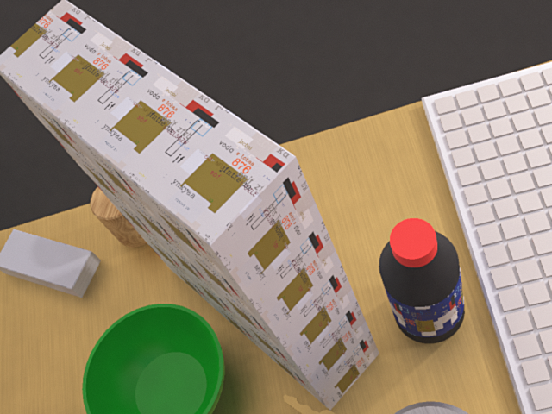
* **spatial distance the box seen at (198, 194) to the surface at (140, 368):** 0.32 m
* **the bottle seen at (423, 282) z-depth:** 0.52 m
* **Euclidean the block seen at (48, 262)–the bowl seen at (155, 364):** 0.15 m
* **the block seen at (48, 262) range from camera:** 0.71 m
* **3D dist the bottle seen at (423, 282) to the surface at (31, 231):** 0.41 m
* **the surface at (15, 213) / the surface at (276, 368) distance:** 1.41 m
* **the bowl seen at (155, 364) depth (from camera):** 0.65 m
